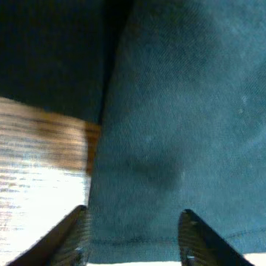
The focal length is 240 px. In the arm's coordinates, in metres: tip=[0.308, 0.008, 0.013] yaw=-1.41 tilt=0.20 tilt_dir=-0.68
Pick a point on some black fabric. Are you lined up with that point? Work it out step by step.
Black fabric: at (231, 111)
Where the gripper would land: (127, 190)
Offset right in the image ≈ 0.048 m
Offset up in the image ≈ 0.038 m
Image right, in the arm's axes = (cos(yaw), sin(yaw)) = (cos(-1.41), sin(-1.41)) = (0.160, -0.987)
Image up, in the arm's axes = (-sin(yaw), cos(yaw)) = (0.987, 0.160)
Move = offset right · image right + offset up · image up = 0.048 · (0.160, -0.987) + 0.038 · (0.987, 0.160) = (0.045, -0.041) m
Goal = tip + move = (0.308, 0.008) + (0.045, -0.041) = (0.353, -0.033) m
Length of the move = √(0.045² + (-0.041)²) = 0.061 m
Lined up (within 0.02 m)? 0.061 ≥ 0.02, so no
